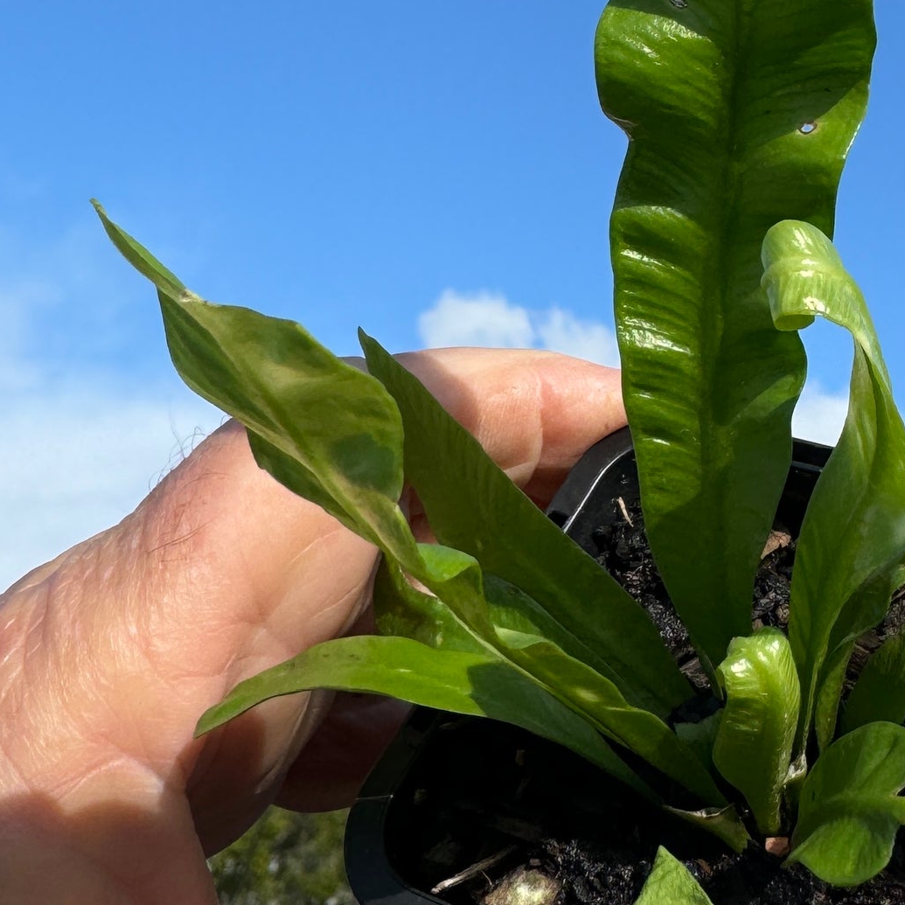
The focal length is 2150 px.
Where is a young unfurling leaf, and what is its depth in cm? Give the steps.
Position in the image: (365, 488)
Edges: (101, 214), (714, 805)
Span in the image = √((714 − 101)² + (805 − 214)²) = 851 px
Actual span ≈ 8.2 cm
Distance from the camera = focal length × actual span ÷ span in the image = 2150 × 8.2 ÷ 851 = 20.7 cm
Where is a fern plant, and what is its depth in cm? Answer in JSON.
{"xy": [705, 300], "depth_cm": 25.5}
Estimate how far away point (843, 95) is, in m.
0.25
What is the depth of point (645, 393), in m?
0.26
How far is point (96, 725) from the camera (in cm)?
26.3
